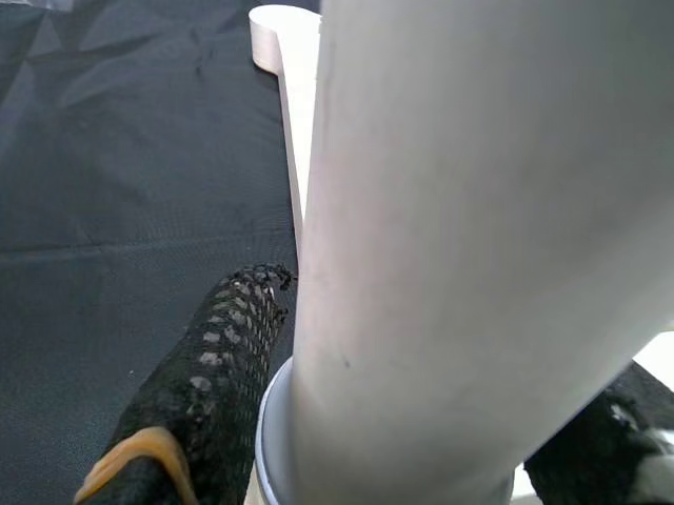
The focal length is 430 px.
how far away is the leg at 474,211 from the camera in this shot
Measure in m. 0.045 m.
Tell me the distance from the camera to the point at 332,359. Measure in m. 0.055 m.
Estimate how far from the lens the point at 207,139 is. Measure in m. 0.235 m.
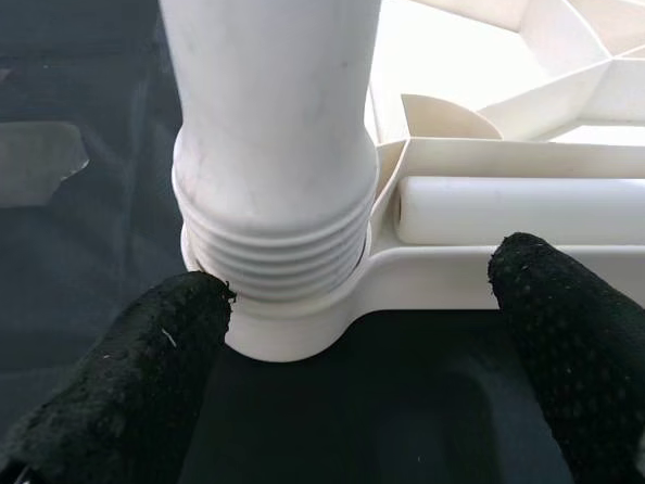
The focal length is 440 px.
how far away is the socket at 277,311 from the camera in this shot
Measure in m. 0.117 m.
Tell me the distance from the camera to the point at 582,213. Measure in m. 0.158 m.
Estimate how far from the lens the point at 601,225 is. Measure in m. 0.157 m.
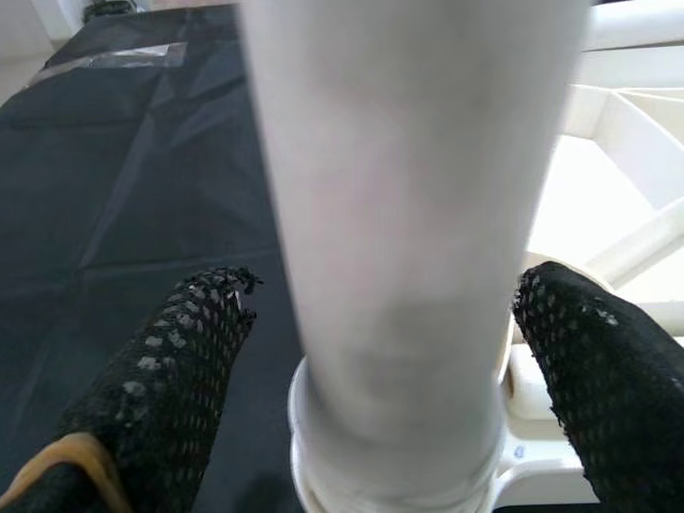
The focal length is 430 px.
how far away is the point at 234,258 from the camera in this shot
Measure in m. 0.210 m.
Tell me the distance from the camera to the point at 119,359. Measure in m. 0.062 m.
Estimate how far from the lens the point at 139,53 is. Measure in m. 0.444 m.
